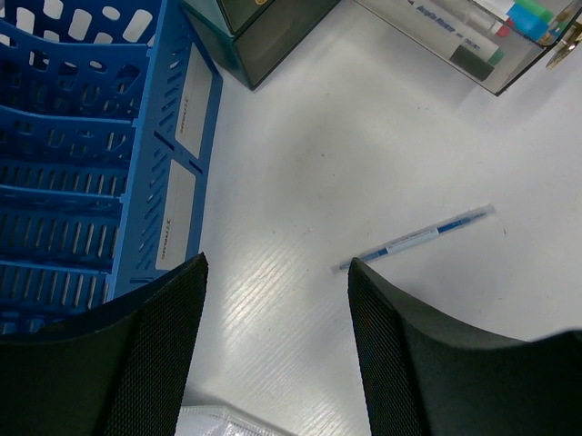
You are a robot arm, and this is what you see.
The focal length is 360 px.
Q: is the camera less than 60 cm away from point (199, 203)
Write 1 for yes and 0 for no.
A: 1
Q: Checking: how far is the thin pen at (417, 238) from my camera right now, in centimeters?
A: I'd estimate 32.2 cm.
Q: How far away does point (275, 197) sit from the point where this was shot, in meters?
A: I'd say 0.345 m.
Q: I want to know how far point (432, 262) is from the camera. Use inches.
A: 12.5 in.
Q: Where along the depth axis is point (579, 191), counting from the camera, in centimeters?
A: Maybe 31.3 cm.
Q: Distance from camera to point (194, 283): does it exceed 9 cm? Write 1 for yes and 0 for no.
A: 1
